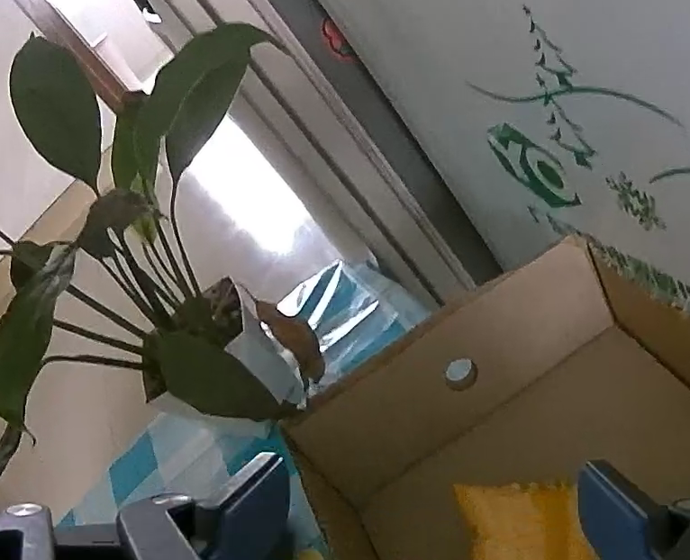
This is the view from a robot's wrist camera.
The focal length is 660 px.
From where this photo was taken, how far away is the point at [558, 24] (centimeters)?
roughly 21.4 centimeters
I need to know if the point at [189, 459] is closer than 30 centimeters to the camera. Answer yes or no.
no
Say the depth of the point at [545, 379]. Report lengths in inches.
roughly 14.3 inches
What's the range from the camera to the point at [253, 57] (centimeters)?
roughly 47.8 centimeters
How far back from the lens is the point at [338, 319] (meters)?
roughly 0.523 meters
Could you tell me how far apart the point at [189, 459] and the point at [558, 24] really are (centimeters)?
roughly 41.5 centimeters
